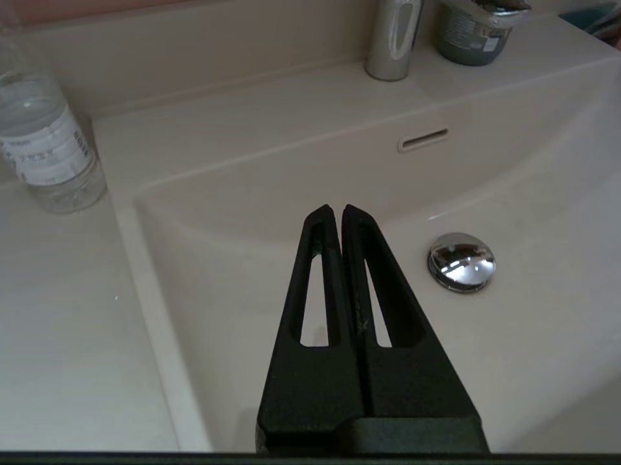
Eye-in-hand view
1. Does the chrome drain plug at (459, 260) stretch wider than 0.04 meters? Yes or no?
Yes.
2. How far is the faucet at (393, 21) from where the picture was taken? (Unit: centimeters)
Approximately 39.6 centimeters.
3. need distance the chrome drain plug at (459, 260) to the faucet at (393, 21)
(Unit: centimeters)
Approximately 24.5 centimeters.
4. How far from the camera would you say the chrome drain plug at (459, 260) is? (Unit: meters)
Approximately 0.430 meters.
